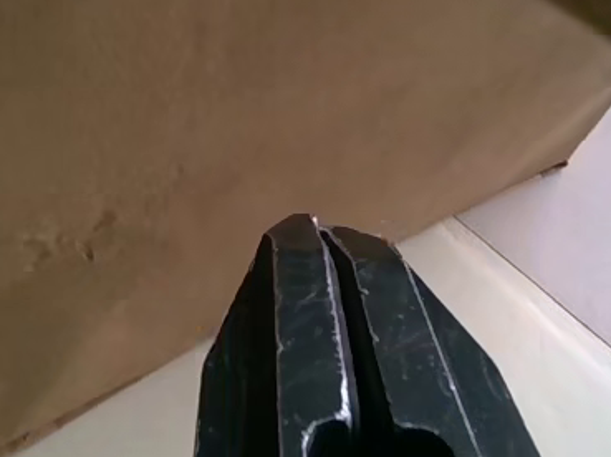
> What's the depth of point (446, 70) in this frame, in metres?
0.136 m
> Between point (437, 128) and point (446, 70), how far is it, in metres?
0.026 m
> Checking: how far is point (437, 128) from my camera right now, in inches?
6.3 in
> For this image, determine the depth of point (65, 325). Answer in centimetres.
13.8 cm
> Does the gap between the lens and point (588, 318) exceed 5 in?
Yes
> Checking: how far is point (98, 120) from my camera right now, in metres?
0.091 m
